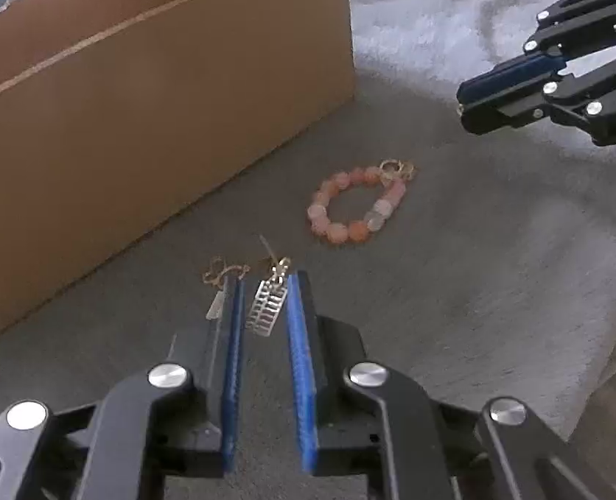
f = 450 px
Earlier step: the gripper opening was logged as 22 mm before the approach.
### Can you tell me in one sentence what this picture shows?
A robot gripper with blue-lined jaws reaches toward small metal trinkets on a grey cloth surface, with a pink beaded bracelet, a brown box and part of another robot arm nearby.

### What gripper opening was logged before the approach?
22 mm

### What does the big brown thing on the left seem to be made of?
Cardboard

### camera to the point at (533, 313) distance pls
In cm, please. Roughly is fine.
18

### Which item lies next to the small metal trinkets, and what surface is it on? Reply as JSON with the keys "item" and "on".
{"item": "beaded bracelet", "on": "grey cloth surface"}

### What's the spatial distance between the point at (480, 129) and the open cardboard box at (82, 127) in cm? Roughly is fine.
19

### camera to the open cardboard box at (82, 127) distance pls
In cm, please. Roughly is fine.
17

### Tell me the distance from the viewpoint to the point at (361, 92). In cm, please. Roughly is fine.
30

